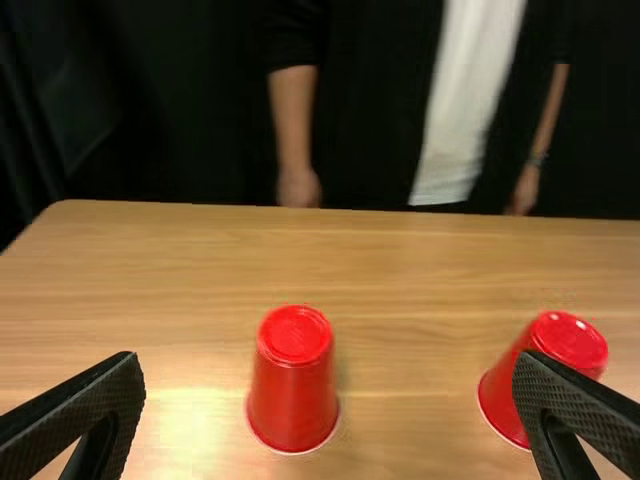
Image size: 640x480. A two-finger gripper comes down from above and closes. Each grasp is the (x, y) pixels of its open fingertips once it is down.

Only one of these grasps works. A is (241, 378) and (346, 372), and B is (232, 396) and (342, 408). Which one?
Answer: A

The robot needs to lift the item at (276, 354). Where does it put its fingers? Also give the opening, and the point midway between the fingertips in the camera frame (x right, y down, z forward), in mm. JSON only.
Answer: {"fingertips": [[242, 363], [344, 368]], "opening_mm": 87, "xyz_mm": [-25, 109, 332]}

